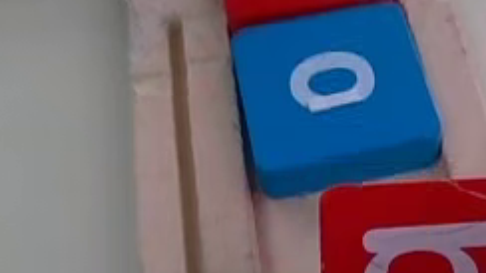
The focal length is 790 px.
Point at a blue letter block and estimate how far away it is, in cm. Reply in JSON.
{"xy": [333, 90], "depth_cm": 13.6}
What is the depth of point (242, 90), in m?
0.136
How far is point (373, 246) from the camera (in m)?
0.103
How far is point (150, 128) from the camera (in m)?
0.141
